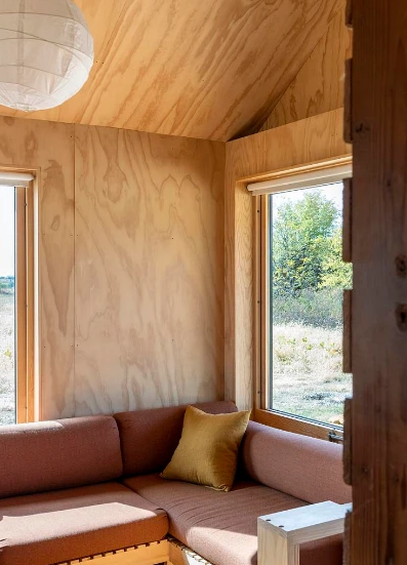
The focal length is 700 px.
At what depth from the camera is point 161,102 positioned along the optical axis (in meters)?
3.93

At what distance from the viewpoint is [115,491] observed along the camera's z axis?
11.8 feet

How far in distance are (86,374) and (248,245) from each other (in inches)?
48.3

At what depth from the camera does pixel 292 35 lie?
3727 millimetres

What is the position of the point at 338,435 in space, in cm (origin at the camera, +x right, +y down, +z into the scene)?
(69, 77, 355)

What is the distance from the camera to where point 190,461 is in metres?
3.70

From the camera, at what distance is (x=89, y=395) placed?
3955 millimetres

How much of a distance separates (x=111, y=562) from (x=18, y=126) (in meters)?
2.22

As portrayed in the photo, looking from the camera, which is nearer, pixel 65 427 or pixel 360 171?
pixel 360 171

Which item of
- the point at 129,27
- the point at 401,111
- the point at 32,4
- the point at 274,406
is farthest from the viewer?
the point at 274,406

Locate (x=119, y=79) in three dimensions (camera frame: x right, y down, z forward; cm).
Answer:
(-45, -108, 370)

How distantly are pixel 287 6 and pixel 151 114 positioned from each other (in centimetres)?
97

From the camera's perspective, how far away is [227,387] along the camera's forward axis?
14.3ft

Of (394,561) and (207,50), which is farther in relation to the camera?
(207,50)

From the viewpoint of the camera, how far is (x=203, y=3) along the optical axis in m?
3.43

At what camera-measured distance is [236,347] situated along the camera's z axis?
426 centimetres

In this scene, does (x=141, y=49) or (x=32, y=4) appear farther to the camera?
(x=141, y=49)

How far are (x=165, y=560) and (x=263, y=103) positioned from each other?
254cm

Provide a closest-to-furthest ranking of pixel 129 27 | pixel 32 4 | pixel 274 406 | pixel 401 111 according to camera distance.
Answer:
pixel 401 111 → pixel 32 4 → pixel 129 27 → pixel 274 406

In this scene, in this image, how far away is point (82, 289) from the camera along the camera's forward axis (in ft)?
12.9

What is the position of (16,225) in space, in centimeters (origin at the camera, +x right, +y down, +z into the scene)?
(-103, -32, 391)

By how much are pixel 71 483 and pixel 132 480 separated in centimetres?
33

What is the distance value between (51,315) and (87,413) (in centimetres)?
59
